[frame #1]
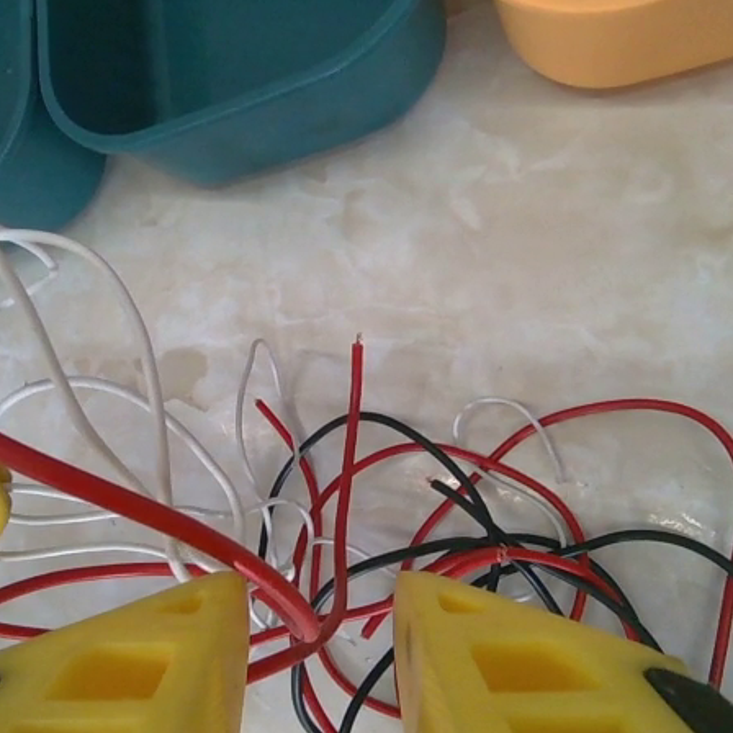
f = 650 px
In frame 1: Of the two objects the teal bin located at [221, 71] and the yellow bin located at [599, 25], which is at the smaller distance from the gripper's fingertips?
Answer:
the yellow bin
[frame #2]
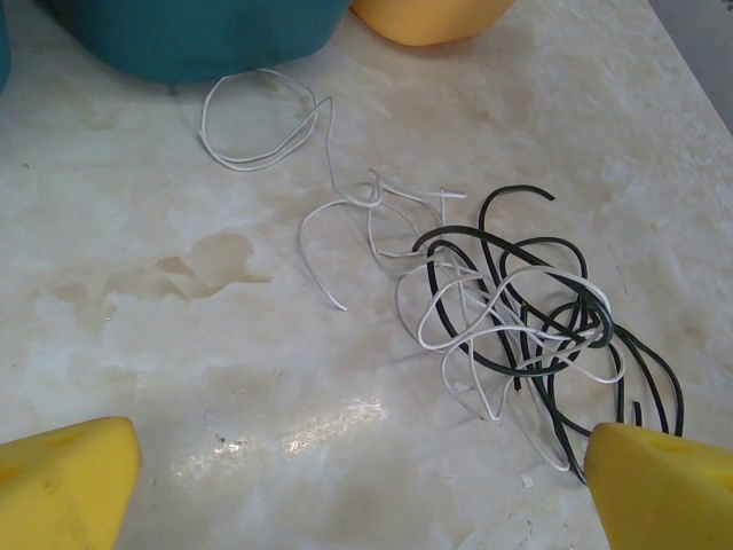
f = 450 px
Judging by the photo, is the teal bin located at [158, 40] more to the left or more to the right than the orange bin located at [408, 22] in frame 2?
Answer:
left
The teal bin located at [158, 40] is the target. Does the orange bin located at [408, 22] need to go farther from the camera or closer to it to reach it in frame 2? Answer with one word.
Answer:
closer
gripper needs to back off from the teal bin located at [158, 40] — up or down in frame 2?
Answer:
down
